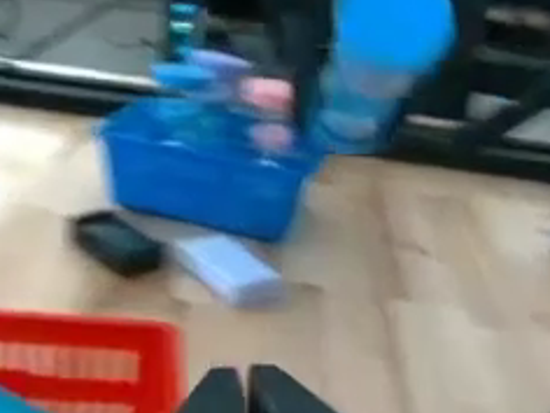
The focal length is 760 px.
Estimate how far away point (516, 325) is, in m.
0.46
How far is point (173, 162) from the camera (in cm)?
51.9
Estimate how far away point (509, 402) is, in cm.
38.3
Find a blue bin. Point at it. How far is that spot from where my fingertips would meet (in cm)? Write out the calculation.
Where the fingertips would meet: pixel (246, 395), depth: about 11.0 cm
Blue bin: pixel (208, 185), depth: about 52.1 cm
Forward = object depth - fingertip depth = 52.1 - 11.0 = 41.1 cm
Right of the fingertips: about 1.2 cm
Down from the fingertips: about -7.3 cm
Distance = sqrt(forward^2 + right^2 + down^2) = sqrt(41.1^2 + 1.2^2 + (-7.3)^2) = 41.8 cm
